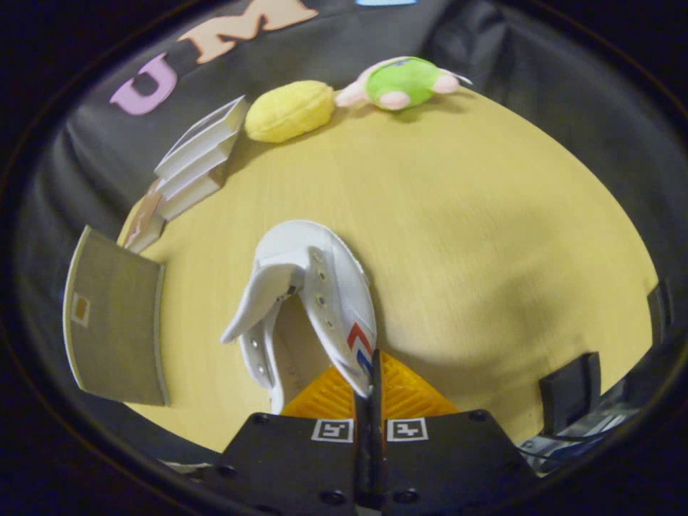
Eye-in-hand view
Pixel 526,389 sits 5 in from the camera.
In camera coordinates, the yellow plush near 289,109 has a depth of 12 in.
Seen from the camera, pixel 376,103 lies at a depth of 12 in.
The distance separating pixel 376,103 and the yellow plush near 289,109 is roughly 5 in.
